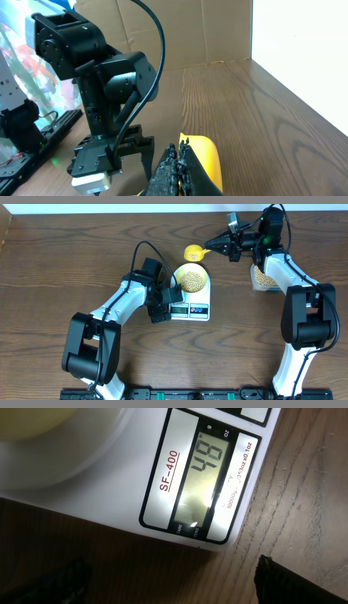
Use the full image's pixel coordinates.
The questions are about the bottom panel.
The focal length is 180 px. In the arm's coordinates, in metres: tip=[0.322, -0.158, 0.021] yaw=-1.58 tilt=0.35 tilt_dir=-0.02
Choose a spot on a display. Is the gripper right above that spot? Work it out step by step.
Display: pixel (208, 479)
Going straight down, the gripper lands at: (173, 549)
Gap right in the picture ≈ 0.020 m
Gap up in the picture ≈ 0.048 m
Picture right, in the arm's axes = (cos(yaw), sin(yaw)) = (cos(-1.58), sin(-1.58)) = (-0.009, -1.000)
Picture up, in the arm's axes = (-sin(yaw), cos(yaw)) = (1.000, -0.009)
Move = gap right × picture right + gap up × picture up = 0.020 × (-0.009, -1.000) + 0.048 × (1.000, -0.009) = (0.048, -0.020) m
Target = tip + move = (0.322, -0.158) + (0.048, -0.020) = (0.370, -0.178) m
Length of the move = √(0.048² + (-0.020)²) = 0.052 m
Lined up (within 0.02 m)? 0.052 ≥ 0.02, so no
